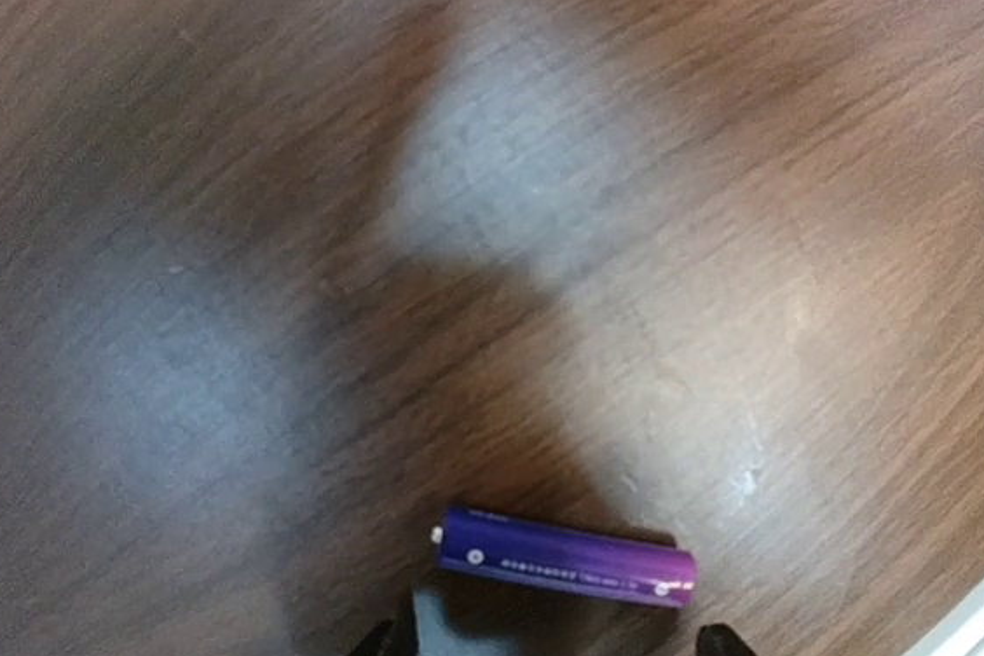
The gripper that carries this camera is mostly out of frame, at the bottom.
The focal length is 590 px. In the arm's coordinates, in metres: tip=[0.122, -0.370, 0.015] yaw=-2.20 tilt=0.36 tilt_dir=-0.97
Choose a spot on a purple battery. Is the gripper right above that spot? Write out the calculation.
Purple battery: at (487, 545)
Spot straight below the gripper: (548, 635)
Gap right in the picture ≈ -0.011 m
Gap up in the picture ≈ 0.023 m
Picture right, in the arm's axes = (cos(yaw), sin(yaw)) = (cos(-2.20), sin(-2.20)) = (-0.589, -0.808)
Picture up, in the arm's axes = (-sin(yaw), cos(yaw)) = (0.808, -0.589)
Move = gap right × picture right + gap up × picture up = -0.011 × (-0.589, -0.808) + 0.023 × (0.808, -0.589) = (0.025, -0.005) m
New position = tip + move = (0.122, -0.370) + (0.025, -0.005) = (0.147, -0.375) m
Distance to move = √(0.025² + (-0.005)²) = 0.025 m
Lined up (within 0.02 m)? 0.025 ≥ 0.02, so no
